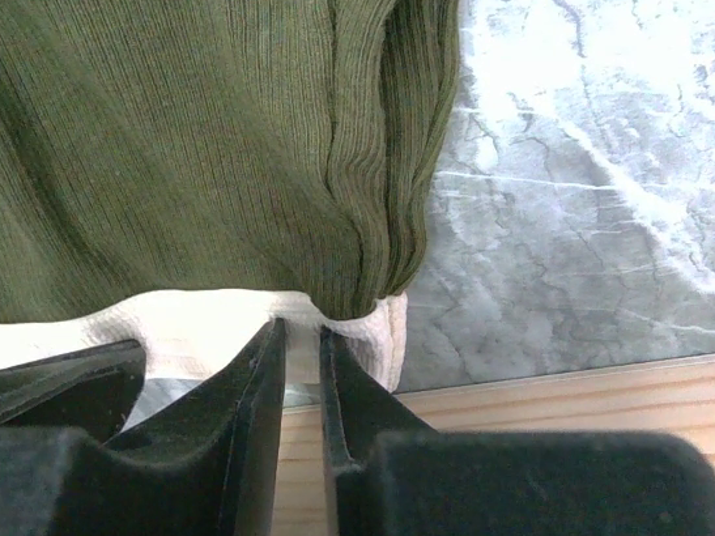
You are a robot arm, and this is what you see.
Measured from the camera, the farther of the spot at pixel (416, 513) and the spot at pixel (553, 204) is the spot at pixel (553, 204).
Looking through the camera, the spot at pixel (537, 124) is about 0.113 meters away.
From the lens, the spot at pixel (707, 418) is about 0.126 meters away.
